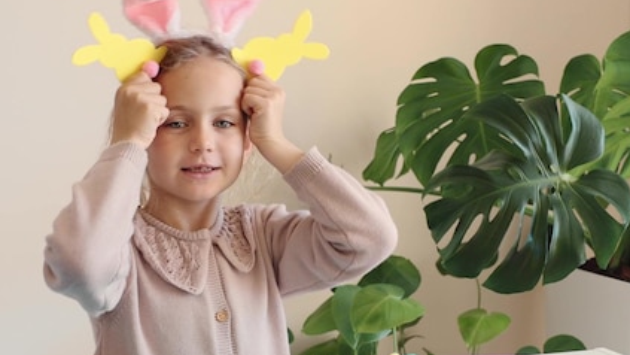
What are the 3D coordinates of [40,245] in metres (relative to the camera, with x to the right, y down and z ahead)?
(-0.55, 0.14, 2.17)

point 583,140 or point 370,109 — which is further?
point 370,109

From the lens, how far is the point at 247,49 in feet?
4.47

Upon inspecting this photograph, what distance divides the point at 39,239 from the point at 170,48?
96 centimetres

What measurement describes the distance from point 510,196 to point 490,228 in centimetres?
6

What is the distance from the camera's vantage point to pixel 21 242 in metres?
2.15

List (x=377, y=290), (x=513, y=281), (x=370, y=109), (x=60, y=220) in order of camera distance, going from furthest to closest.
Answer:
(x=370, y=109) → (x=377, y=290) → (x=513, y=281) → (x=60, y=220)

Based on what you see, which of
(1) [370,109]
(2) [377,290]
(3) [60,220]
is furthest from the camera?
(1) [370,109]

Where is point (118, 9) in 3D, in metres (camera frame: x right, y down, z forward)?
(-0.39, -0.33, 2.18)

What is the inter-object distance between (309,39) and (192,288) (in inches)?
46.6

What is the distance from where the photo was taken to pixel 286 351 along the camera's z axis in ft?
4.61

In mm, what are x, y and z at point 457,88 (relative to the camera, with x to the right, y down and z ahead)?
(295, -183, 2263)

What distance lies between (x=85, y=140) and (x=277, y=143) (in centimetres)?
93

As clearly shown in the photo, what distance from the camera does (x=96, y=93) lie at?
2.19m

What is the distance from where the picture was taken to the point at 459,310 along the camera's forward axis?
8.74 feet

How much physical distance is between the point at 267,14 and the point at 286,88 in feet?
0.55

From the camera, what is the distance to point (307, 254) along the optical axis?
1376mm

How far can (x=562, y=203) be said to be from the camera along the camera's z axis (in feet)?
5.64

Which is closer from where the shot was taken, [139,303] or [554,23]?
[139,303]

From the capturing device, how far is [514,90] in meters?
2.25

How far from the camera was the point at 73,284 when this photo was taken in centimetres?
118

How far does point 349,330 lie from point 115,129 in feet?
2.86
